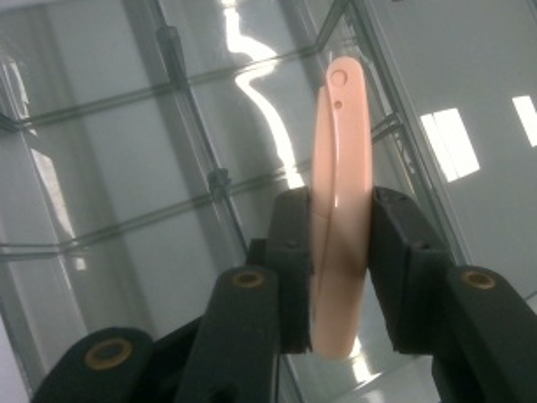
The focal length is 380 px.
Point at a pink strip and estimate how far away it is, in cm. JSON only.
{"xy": [337, 211], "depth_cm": 8.6}
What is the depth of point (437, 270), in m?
0.071
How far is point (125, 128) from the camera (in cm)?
14.9
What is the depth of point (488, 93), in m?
0.187
